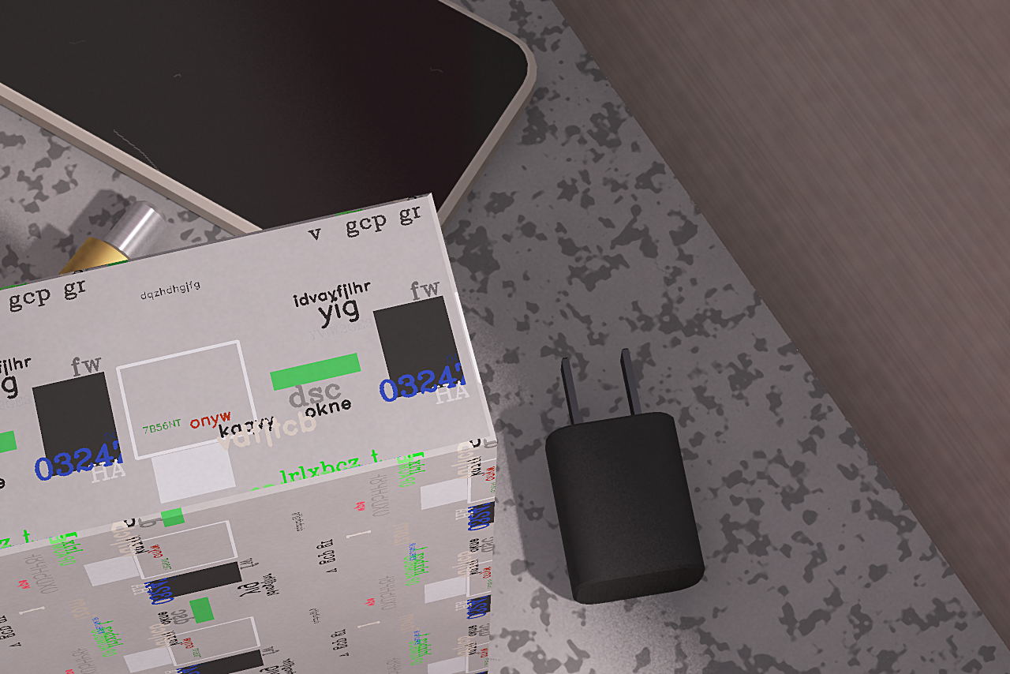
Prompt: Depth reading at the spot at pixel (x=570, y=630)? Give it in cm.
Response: ~55.2 centimeters

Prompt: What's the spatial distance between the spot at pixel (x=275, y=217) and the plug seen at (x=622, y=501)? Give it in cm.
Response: ~9.9 centimeters

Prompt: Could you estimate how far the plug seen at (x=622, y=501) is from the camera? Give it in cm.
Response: ~54.4 centimeters

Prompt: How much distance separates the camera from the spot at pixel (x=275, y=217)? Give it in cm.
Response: ~57.6 centimeters

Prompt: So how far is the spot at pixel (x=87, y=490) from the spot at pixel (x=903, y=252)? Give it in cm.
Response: ~17.5 centimeters

